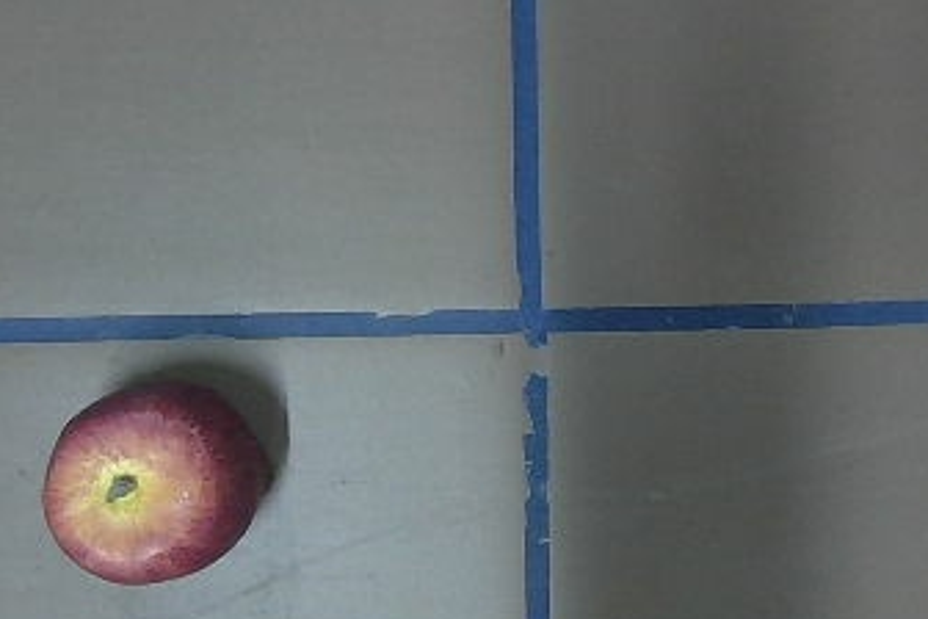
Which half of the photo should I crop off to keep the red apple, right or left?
Right.
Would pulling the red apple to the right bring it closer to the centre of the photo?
Yes.
